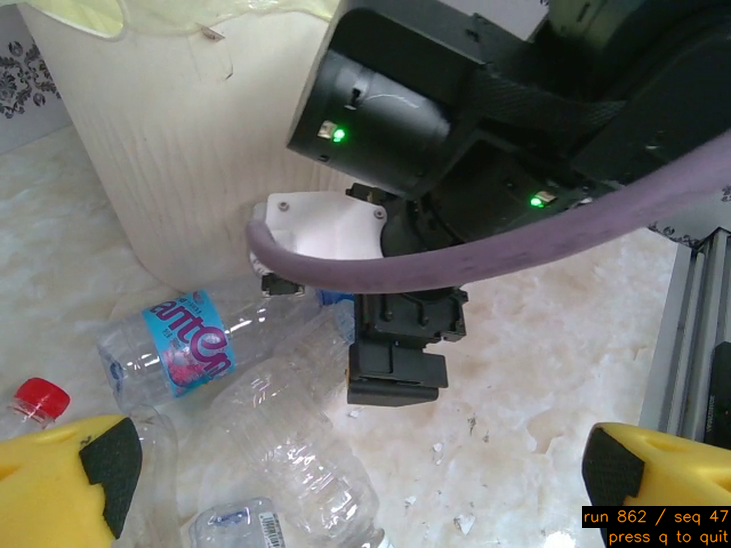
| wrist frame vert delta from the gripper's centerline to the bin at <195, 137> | 3.0 cm up |
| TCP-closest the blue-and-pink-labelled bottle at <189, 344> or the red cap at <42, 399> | The blue-and-pink-labelled bottle |
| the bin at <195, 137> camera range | 26.6 cm |
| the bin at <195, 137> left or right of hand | Left |
